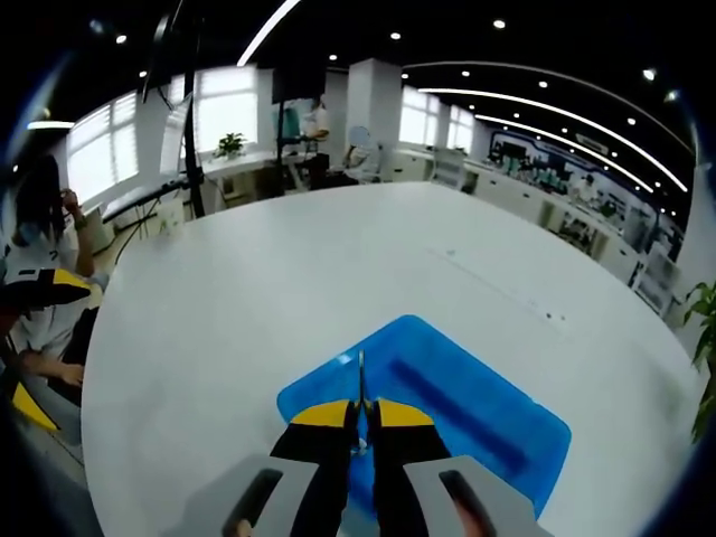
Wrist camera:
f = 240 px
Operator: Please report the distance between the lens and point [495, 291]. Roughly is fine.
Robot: 309 mm.
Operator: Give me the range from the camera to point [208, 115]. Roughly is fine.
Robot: 2444 mm.
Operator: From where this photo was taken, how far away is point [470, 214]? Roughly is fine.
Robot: 610 mm.
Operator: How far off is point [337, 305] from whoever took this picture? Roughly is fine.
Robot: 266 mm.
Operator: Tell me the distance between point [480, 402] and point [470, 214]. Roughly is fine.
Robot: 595 mm.
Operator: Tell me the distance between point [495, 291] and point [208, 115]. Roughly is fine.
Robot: 4376 mm.
